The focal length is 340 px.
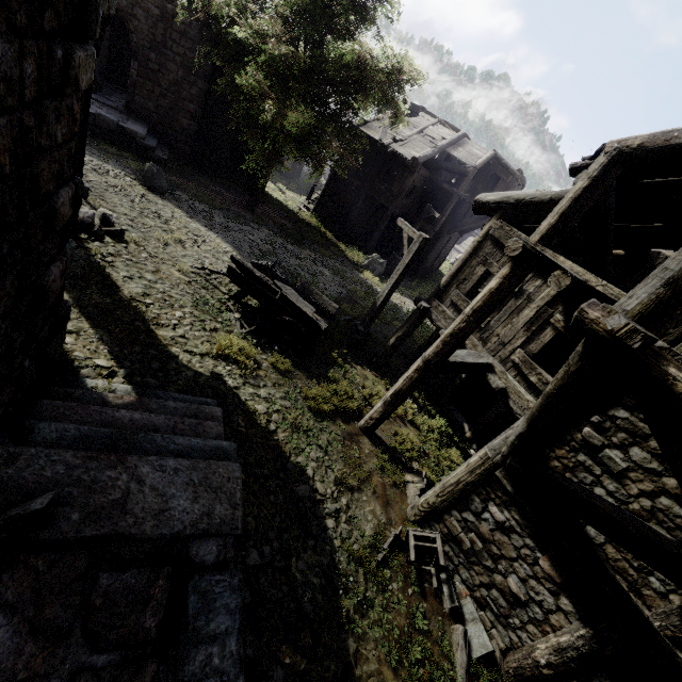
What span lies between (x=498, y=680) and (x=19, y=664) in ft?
20.5

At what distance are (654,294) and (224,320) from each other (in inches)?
324

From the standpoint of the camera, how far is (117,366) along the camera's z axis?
5.91m

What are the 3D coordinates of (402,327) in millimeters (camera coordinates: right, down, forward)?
(1951, -424, 10859)

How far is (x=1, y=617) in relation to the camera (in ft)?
7.82

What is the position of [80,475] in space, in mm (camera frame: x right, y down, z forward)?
(-2447, 1266, 3203)

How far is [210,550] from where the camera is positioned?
10.8 feet

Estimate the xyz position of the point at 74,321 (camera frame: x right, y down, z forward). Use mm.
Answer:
(-4825, -356, 6164)

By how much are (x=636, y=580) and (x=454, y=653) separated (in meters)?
2.80

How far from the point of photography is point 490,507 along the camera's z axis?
19.2ft

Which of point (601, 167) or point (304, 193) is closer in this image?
point (601, 167)

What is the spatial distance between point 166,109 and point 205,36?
3880 millimetres

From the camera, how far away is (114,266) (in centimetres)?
816

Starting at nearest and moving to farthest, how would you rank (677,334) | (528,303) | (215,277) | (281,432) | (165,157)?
(677,334) < (281,432) < (528,303) < (215,277) < (165,157)

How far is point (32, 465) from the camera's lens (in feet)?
10.1

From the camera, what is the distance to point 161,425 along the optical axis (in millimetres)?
4688

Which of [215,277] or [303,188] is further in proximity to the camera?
[303,188]

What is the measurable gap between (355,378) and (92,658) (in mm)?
8156

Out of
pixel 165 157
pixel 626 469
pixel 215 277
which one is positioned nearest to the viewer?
pixel 626 469

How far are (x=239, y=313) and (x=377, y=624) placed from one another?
23.7 ft

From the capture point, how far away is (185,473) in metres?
3.71

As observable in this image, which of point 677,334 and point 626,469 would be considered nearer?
point 677,334

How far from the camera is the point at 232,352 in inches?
304
